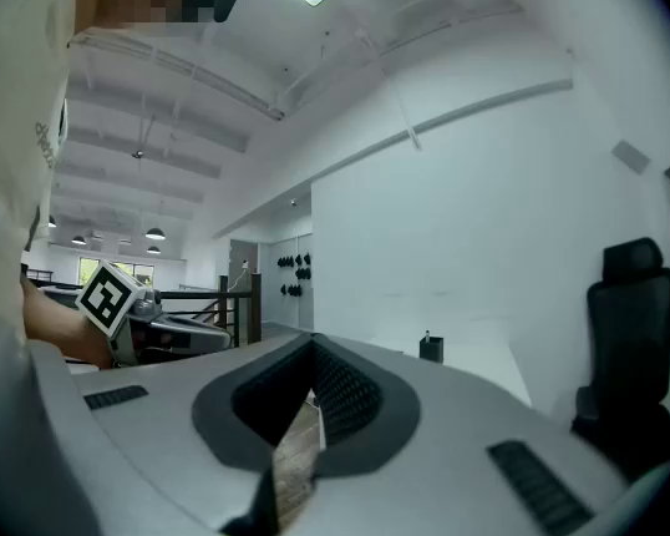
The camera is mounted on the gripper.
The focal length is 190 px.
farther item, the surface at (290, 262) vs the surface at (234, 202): the surface at (290, 262)
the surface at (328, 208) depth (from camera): 1.52 m
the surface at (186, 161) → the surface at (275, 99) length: 2.66 m
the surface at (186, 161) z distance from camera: 2.75 m
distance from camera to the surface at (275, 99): 1.58 m
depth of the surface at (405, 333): 1.11 m
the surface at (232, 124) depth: 2.18 m
